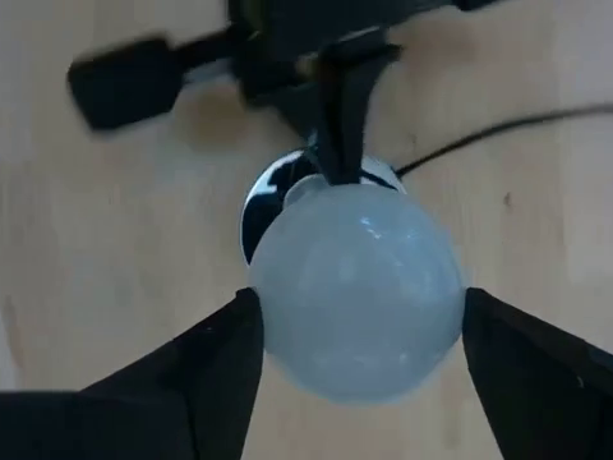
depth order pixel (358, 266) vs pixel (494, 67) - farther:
Pixel (494, 67)
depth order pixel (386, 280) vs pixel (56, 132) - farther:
Pixel (56, 132)
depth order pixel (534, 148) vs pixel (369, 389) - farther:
Pixel (534, 148)
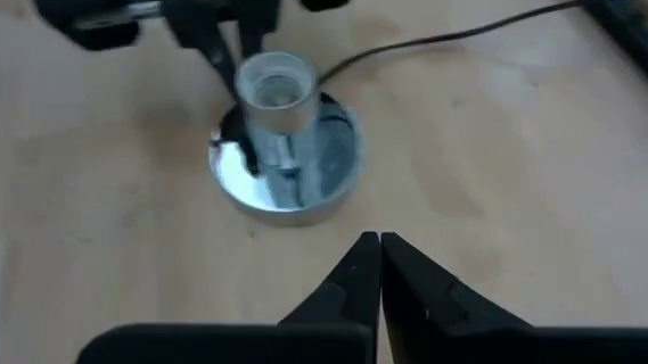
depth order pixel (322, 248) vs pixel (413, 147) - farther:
Pixel (413, 147)
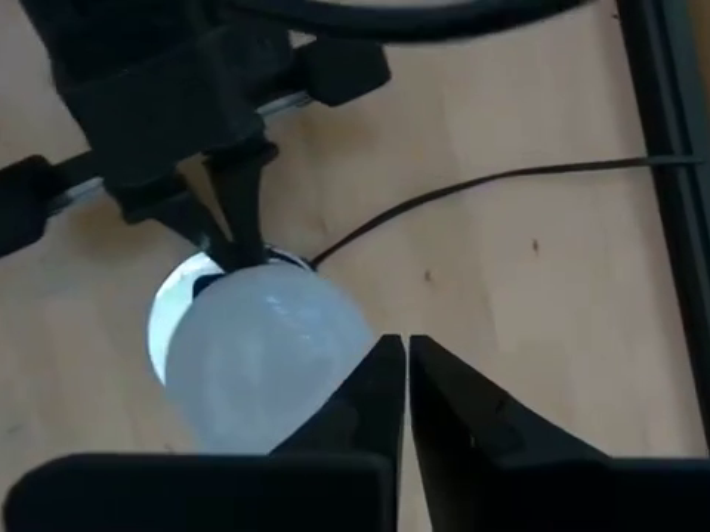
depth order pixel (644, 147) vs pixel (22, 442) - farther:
Pixel (644, 147)
